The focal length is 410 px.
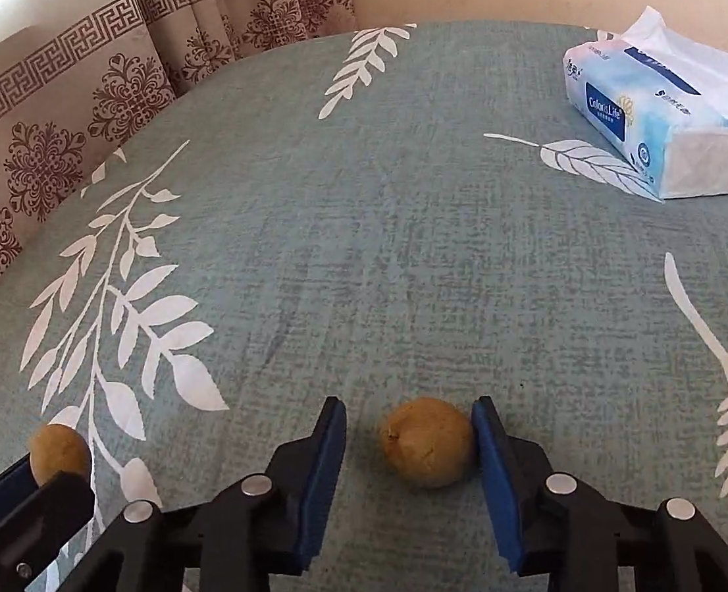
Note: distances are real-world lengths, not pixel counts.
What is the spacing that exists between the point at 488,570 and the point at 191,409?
0.12 metres

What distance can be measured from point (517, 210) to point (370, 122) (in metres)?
0.13

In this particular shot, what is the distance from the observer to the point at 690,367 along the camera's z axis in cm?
10.9

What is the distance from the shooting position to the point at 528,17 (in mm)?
716

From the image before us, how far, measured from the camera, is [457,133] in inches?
9.00

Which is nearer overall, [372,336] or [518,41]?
[372,336]

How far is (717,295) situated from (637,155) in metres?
0.09

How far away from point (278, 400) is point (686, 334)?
0.16m

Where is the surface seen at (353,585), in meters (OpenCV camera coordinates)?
(-0.005, 0.085, 0.097)

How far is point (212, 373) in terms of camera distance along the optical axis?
0.522 feet

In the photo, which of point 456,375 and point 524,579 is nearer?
point 524,579

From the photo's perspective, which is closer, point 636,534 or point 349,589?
point 636,534

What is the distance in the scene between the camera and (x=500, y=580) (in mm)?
89

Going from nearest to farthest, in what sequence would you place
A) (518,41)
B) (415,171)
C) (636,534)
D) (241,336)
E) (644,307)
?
(636,534) < (644,307) < (241,336) < (415,171) < (518,41)

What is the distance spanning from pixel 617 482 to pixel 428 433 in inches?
2.46

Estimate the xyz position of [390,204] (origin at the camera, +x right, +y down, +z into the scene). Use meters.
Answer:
(0.013, -0.046, 0.199)

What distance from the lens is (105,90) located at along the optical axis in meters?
0.38

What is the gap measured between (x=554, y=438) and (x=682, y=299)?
8.2cm

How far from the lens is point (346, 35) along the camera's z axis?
0.37m

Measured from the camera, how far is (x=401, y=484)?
4.54 inches

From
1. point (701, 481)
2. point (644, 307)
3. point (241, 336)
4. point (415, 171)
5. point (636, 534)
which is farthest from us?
point (415, 171)

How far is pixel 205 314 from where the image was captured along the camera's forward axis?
183 millimetres

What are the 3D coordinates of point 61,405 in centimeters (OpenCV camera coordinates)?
(-16.6, 5.6, 16.9)
